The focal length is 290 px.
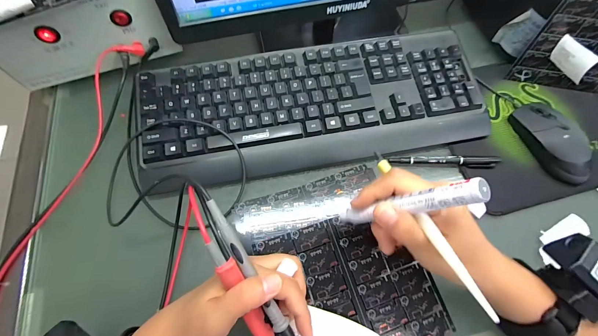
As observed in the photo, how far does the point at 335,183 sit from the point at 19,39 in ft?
1.259

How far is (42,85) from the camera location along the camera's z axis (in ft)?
1.207

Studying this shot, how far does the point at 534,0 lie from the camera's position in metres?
0.370

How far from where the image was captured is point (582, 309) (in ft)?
0.713

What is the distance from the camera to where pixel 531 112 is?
0.373 metres

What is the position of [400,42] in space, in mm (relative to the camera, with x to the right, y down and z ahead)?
(136, -169, 384)

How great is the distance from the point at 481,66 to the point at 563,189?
219mm

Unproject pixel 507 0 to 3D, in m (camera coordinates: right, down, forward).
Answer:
(0.290, -0.232, 0.396)

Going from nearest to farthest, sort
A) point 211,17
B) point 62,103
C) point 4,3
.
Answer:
point 4,3 → point 211,17 → point 62,103

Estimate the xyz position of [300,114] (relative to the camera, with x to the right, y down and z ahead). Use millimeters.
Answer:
(2, -65, 348)

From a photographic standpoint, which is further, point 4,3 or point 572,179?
point 572,179

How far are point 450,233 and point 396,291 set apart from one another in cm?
11.0

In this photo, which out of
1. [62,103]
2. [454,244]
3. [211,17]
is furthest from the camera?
[62,103]

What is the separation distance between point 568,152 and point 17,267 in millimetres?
643

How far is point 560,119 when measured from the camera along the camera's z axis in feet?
1.162

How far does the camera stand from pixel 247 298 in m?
0.198

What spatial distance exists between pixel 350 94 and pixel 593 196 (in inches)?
12.95

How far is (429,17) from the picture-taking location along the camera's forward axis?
1.551 feet

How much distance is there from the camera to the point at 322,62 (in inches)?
14.59

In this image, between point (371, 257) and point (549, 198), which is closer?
point (371, 257)

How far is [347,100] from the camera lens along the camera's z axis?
1.177ft

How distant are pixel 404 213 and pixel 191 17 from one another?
12.38 inches

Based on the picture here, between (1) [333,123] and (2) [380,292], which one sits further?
(1) [333,123]
